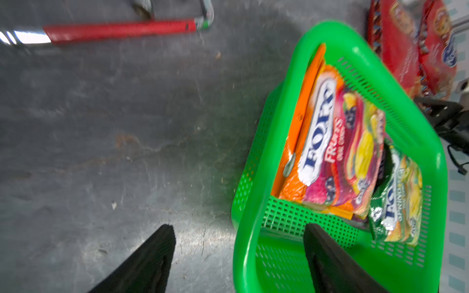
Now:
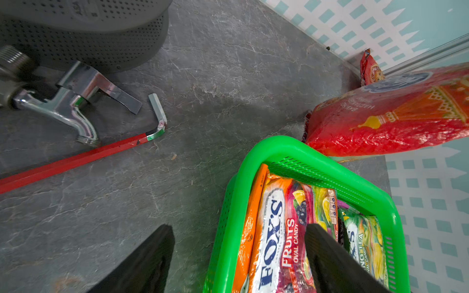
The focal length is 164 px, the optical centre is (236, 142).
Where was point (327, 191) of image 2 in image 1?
[377, 110]
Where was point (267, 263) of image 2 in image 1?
[313, 147]
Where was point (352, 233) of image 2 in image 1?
[393, 164]
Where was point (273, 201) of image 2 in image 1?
[327, 89]
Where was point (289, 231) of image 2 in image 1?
[335, 130]
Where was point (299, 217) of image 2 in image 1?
[347, 121]
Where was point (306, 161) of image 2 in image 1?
[362, 68]
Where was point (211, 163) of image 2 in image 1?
[252, 73]
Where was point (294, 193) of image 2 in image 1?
[344, 96]
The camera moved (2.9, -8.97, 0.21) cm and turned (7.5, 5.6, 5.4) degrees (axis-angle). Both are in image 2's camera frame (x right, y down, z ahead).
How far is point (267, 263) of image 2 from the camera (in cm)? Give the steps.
Same point in image 1: (313, 147)
Lens distortion: small, but non-square pixels can throw off triangulation
Depth ~ 15.8 cm
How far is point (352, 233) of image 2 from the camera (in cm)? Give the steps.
Same point in image 1: (393, 164)
Lens distortion: small, but non-square pixels can throw off triangulation
Depth ~ 25.1 cm
